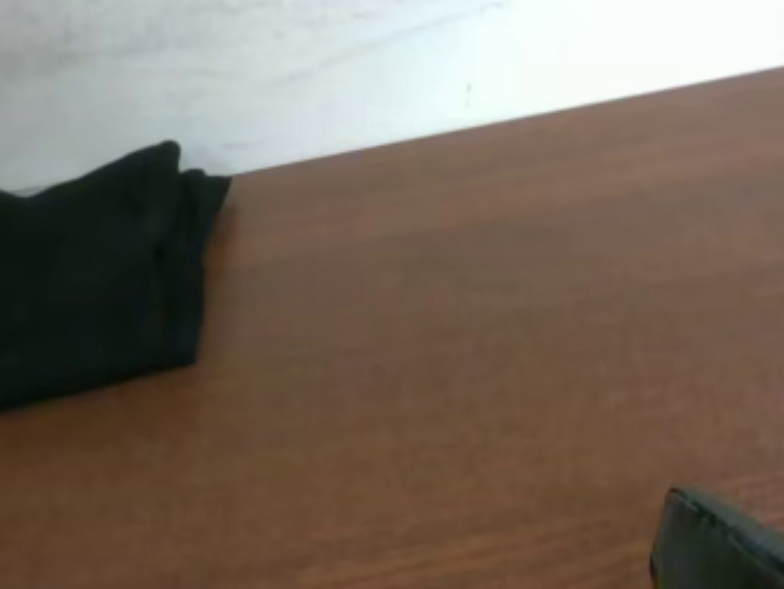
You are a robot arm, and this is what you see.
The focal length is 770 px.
Operator: Estimate the distance from the camera to the black garment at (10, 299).
A. 19.1 inches
B. 11.5 inches
C. 7.0 inches
Robot: A.
Operator: How far does the black garment sit to either side of the jaws?
A. left by 7.0 inches
B. right by 7.0 inches
Robot: A.
